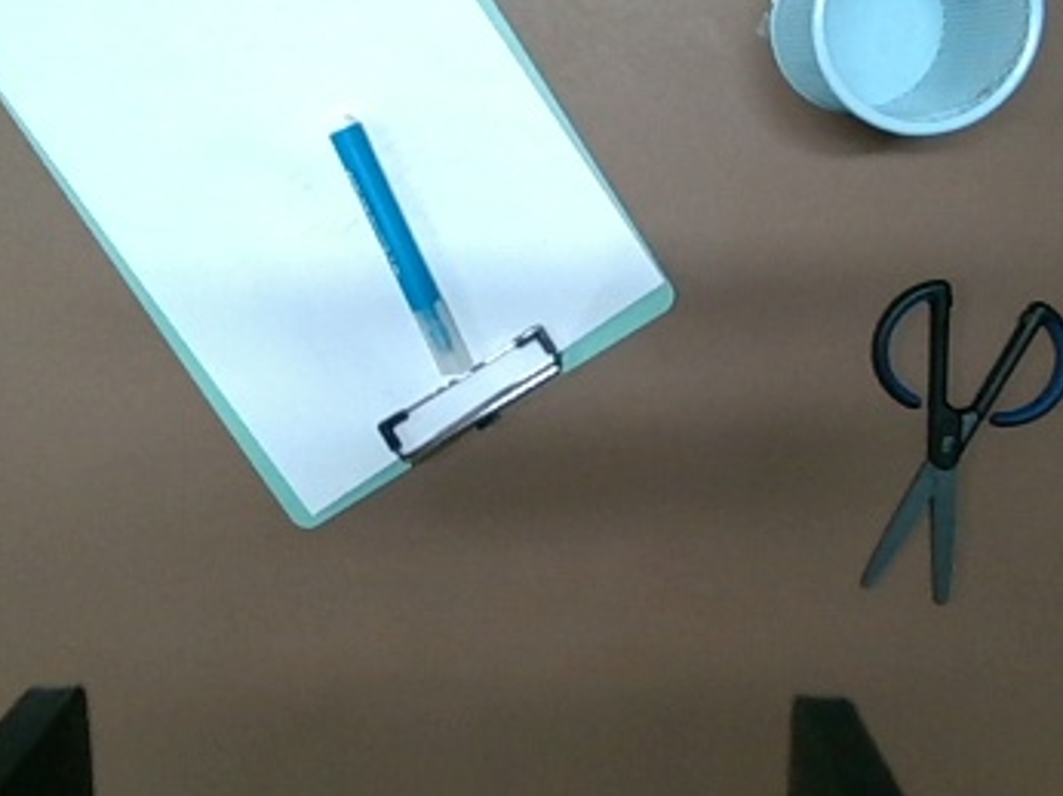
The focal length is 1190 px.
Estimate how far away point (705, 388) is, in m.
0.58
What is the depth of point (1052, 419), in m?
0.58
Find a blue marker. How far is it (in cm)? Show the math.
Location: (370, 179)
Opposite edges: (343, 128), (459, 372)
Span in pixels = √((459 − 343)² + (372 − 128)²) = 270 px
Real span ≈ 13.0 cm
Distance = focal length × real span / span in pixels = 1190 × 13.0 / 270 = 57.3 cm
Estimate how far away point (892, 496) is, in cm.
59.1
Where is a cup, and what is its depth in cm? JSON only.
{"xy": [907, 19], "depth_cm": 54.5}
